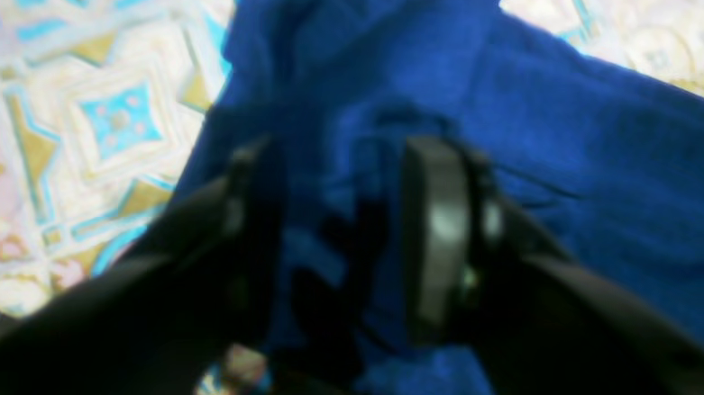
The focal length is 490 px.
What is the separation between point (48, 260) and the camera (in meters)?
0.20

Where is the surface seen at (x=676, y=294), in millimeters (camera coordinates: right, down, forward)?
(138, 41, 205)

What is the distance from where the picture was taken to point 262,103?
210 millimetres

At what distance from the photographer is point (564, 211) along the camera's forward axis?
0.21m

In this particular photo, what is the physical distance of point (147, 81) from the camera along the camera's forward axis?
21.4cm

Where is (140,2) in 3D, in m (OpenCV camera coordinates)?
(-0.094, -0.087, 0.219)

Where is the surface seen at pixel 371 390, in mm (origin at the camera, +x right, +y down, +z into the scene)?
(8, 78, 197)

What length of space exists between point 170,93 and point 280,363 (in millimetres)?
124

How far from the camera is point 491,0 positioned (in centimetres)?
21.4

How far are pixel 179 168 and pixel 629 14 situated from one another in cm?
21.7

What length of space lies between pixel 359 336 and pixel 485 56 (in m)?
0.13

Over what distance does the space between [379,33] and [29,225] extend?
16.8cm

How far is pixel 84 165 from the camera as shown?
20.9 cm

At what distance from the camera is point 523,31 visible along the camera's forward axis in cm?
21.9

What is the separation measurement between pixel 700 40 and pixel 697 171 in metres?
0.07

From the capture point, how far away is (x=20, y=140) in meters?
0.21

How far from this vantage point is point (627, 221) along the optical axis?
208mm

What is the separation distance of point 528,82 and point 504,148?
0.101 feet
